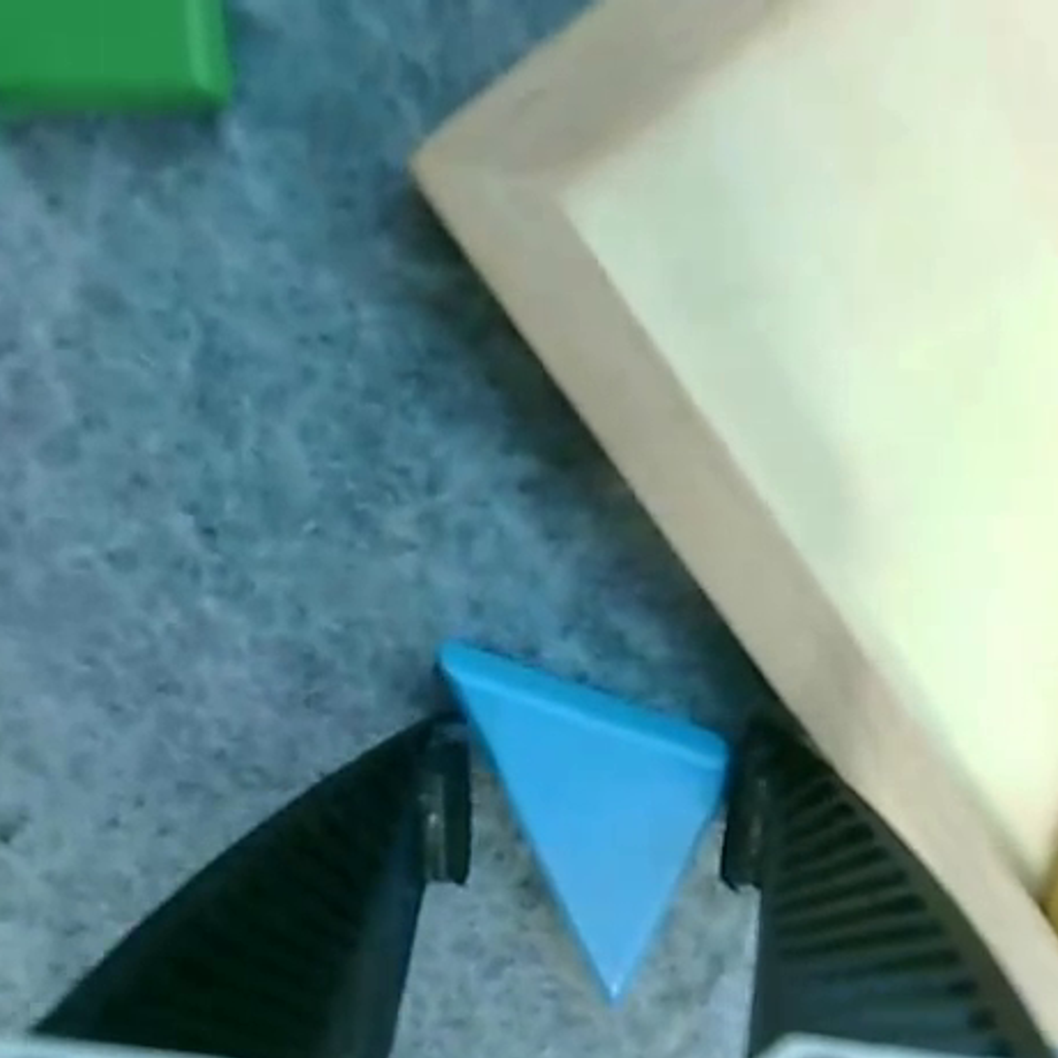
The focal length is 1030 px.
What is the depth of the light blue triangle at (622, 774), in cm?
11.4
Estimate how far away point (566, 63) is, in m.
0.091
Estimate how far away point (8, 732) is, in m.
0.121
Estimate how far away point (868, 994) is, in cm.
8.3
